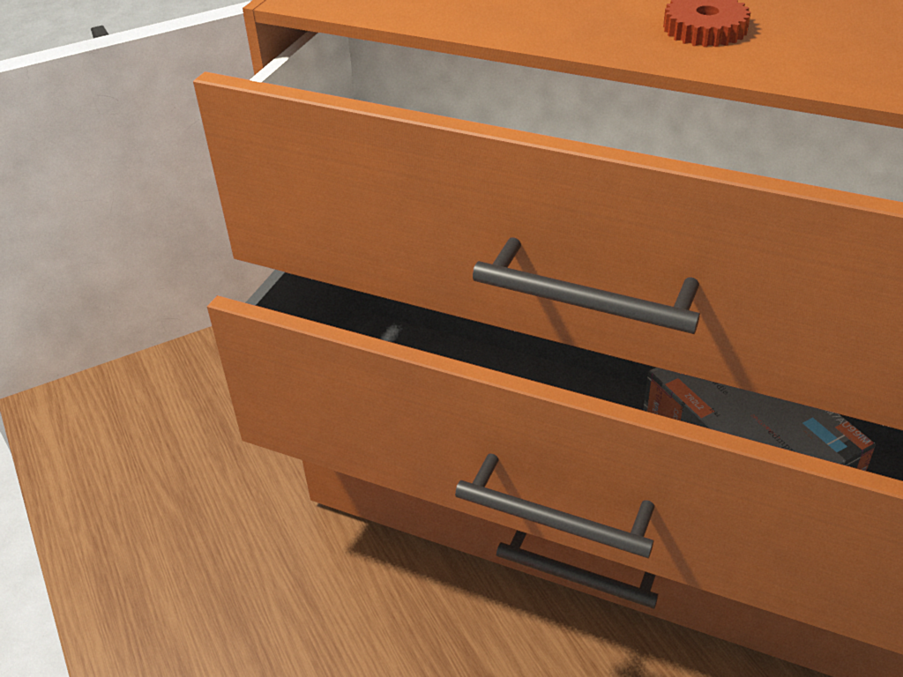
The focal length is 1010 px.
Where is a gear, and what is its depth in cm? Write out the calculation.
Pixel: (706, 21)
Edge pixels: (663, 23), (748, 23)
Size in pixels = 748 - 663 = 85 px
True size: about 4.6 cm
Depth = focal length * true size / size in pixels = 1010 * 4.6 / 85 = 54.7 cm
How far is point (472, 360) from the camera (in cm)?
77.8
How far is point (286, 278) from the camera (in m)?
0.71
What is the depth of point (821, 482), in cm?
52.2
